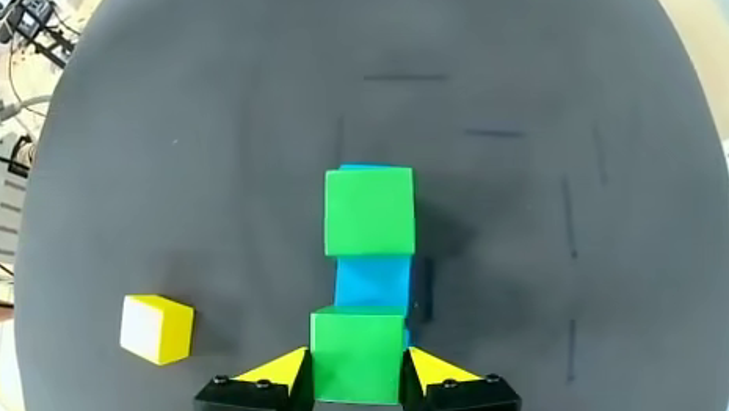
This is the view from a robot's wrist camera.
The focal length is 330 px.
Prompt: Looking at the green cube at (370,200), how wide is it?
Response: 3.0 cm

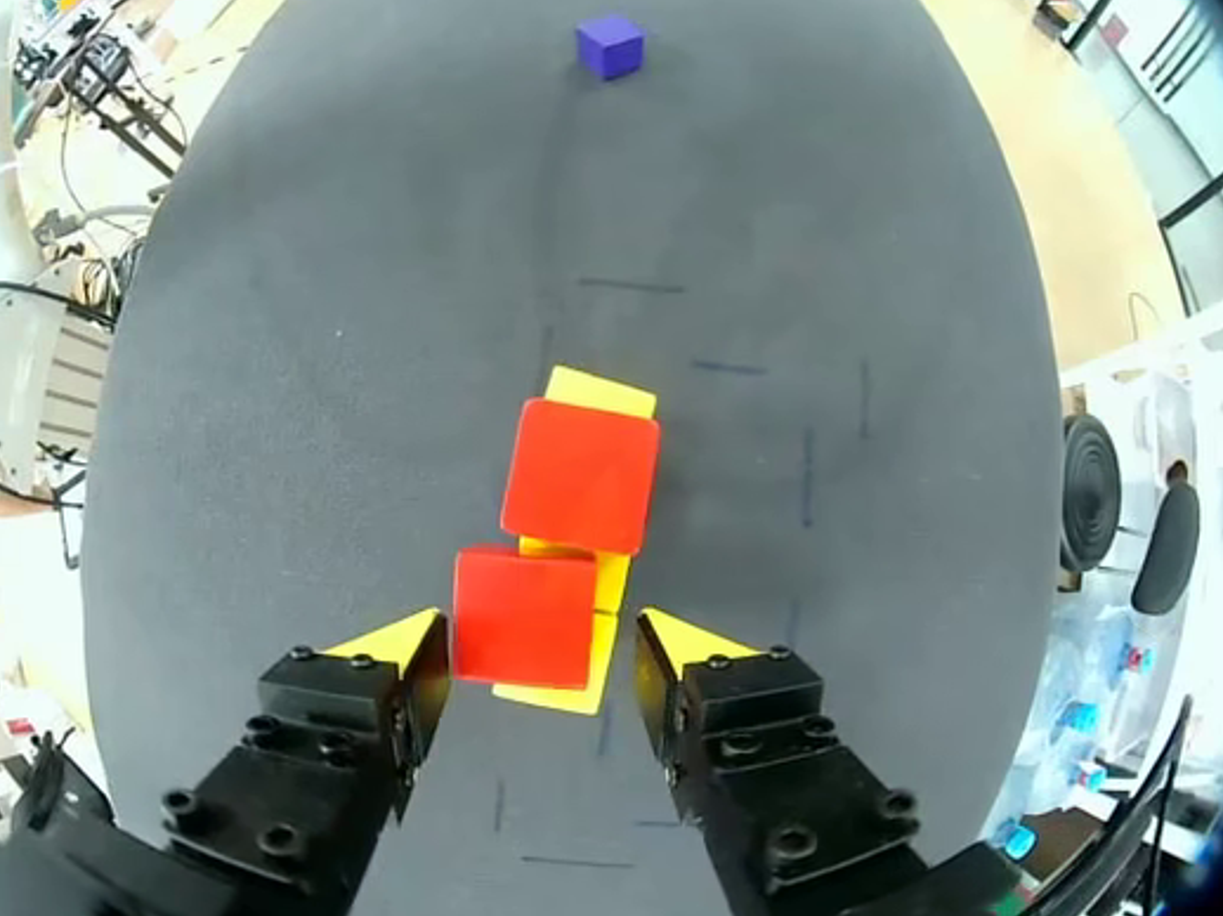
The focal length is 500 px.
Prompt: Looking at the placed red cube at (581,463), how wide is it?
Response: 2.9 cm

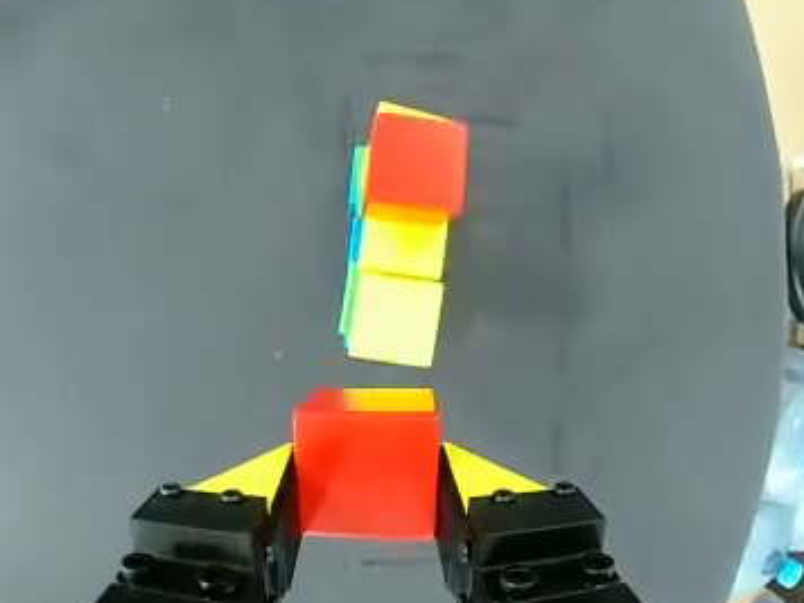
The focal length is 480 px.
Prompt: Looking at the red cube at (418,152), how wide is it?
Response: 2.9 cm

